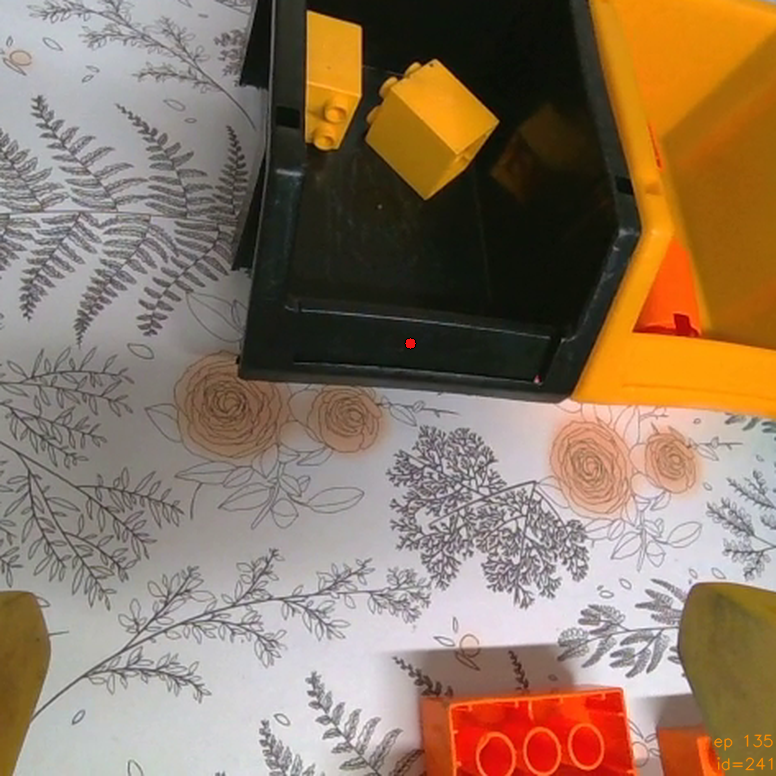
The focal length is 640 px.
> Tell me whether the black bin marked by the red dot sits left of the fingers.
no
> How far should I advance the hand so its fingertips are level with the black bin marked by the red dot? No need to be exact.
0.12 metres
